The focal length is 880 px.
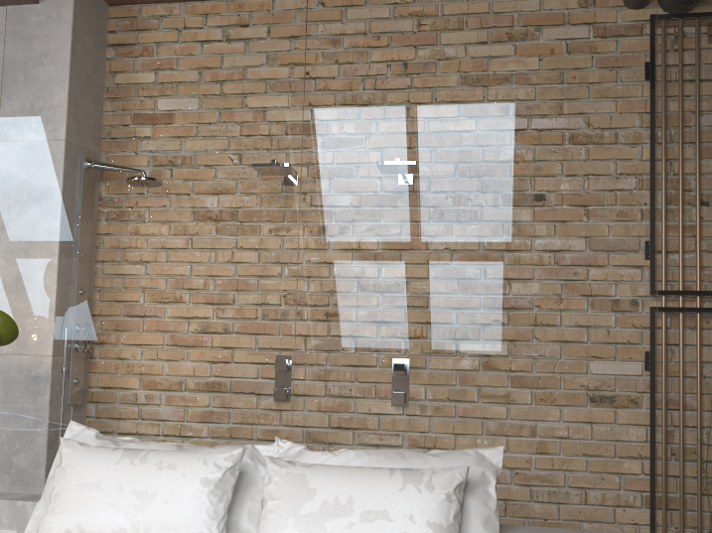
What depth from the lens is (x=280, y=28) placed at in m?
3.79

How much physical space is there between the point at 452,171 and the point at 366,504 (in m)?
1.41

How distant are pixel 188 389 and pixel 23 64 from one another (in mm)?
1673

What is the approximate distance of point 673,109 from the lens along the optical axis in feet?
14.6

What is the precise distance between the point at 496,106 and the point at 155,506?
6.66 ft

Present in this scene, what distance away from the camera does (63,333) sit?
148 inches

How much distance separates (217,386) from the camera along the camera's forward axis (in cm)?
363

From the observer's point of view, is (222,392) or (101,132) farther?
(101,132)

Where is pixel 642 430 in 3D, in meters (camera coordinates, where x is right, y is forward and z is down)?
(1.08, 3.35, 0.62)

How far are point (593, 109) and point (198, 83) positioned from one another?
1649 millimetres

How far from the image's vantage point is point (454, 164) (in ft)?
11.8

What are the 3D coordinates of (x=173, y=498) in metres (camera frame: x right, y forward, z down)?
(-0.63, 2.98, 0.80)

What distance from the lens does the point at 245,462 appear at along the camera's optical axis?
329cm

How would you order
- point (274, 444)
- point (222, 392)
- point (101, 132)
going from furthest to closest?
point (101, 132)
point (222, 392)
point (274, 444)

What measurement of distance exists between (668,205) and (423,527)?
2339 mm

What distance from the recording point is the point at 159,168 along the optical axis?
3.79 meters

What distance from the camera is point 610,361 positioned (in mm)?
3404

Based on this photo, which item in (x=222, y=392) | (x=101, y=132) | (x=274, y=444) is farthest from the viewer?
(x=101, y=132)

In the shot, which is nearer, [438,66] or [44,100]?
[438,66]

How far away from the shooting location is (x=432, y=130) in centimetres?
363

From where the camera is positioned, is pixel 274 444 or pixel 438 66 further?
pixel 438 66

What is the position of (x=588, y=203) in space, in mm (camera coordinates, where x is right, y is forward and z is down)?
(905, 3498, -243)

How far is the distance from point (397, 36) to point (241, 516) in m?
2.03
